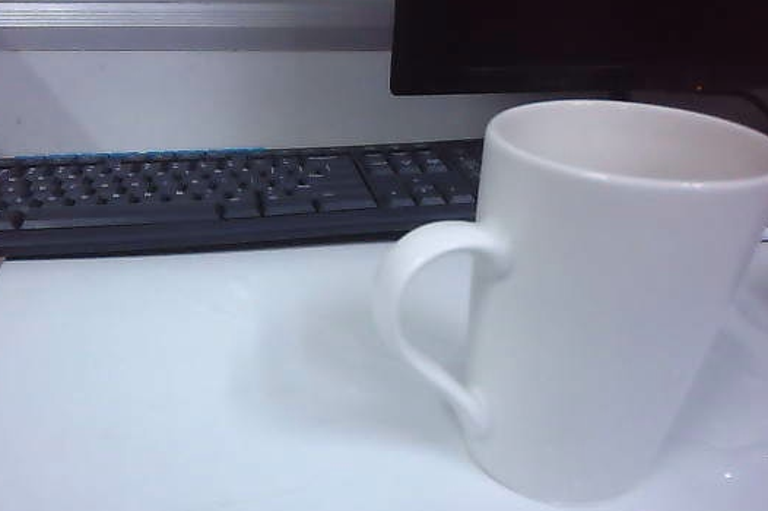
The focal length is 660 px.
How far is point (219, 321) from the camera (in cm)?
33.9
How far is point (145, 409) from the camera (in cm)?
28.0
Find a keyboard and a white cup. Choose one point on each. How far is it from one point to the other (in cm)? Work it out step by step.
Keyboard: pixel (162, 202), depth ≈ 40.7 cm
White cup: pixel (625, 213), depth ≈ 17.3 cm
Offset in the image plane ≈ 18.1 cm
Depth offset = 40.7 - 17.3 = 23.4 cm
Distance = sqrt(offset in the image plane^2 + depth offset^2) = sqrt(18.1^2 + 23.4^2) = 29.6 cm
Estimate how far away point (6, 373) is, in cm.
30.0
